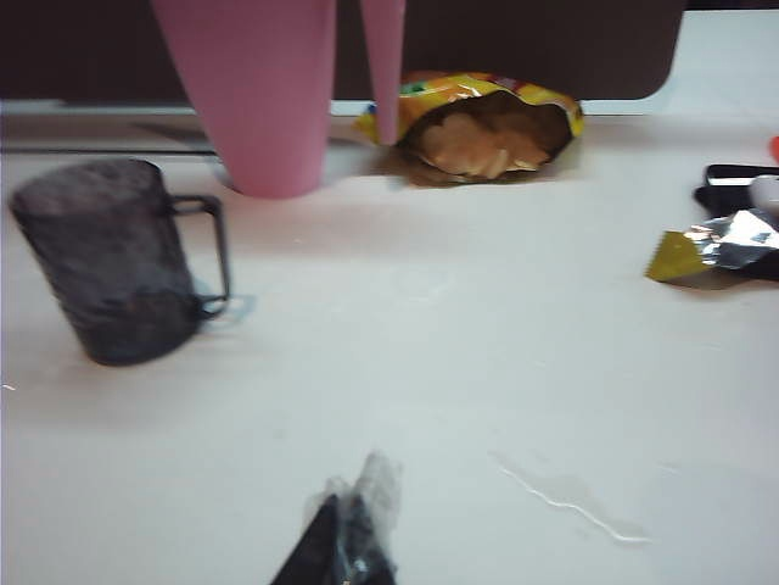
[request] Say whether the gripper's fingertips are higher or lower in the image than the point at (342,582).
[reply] Higher
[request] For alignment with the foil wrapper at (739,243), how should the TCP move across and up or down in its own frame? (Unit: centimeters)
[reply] Right by 22.7 centimeters and down by 8.1 centimeters
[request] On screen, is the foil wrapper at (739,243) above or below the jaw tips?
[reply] Above
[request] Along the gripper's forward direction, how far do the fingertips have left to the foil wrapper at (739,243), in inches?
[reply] 10.5 inches
